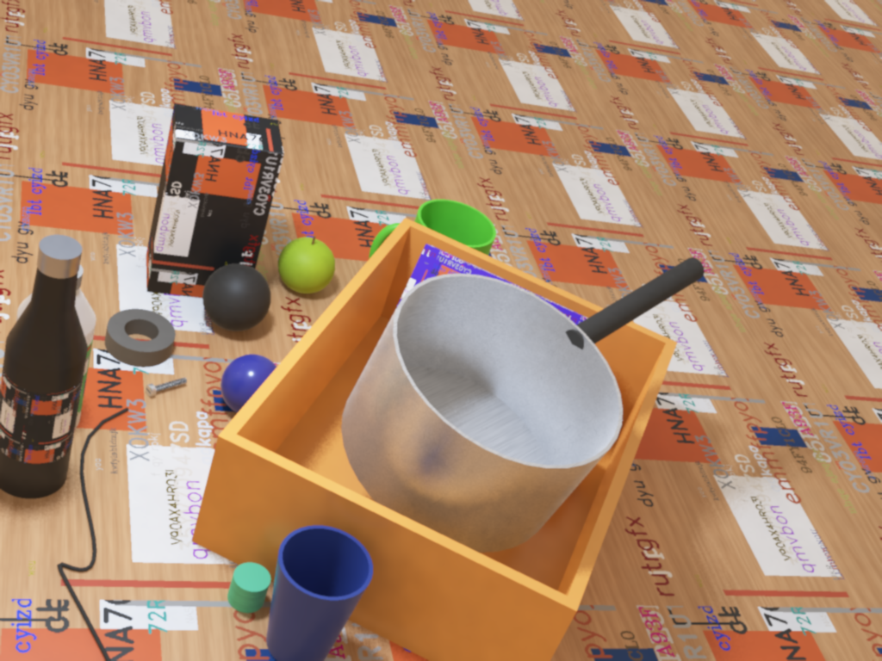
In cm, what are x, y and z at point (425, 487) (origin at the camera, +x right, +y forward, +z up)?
(-1.1, 96.9, -11.9)

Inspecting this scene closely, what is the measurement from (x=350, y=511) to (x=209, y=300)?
0.350 meters

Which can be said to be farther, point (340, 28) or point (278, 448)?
point (340, 28)

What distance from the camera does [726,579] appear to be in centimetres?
119.9

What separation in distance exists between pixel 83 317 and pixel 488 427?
13.84 inches

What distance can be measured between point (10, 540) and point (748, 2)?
1967mm

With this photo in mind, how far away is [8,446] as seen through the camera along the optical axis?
3.297ft

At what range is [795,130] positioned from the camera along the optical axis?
2.088 meters

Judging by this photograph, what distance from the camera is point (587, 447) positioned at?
1055 mm

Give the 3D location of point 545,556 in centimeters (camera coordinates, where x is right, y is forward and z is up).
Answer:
(9.4, 115.0, -20.2)

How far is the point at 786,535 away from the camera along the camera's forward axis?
1.275 metres

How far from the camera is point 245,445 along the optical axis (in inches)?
38.60

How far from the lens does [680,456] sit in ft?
4.349

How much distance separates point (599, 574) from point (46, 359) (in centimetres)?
51.9

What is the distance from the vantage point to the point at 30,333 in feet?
3.107

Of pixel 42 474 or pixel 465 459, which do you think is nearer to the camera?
pixel 465 459

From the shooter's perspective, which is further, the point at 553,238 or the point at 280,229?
the point at 553,238
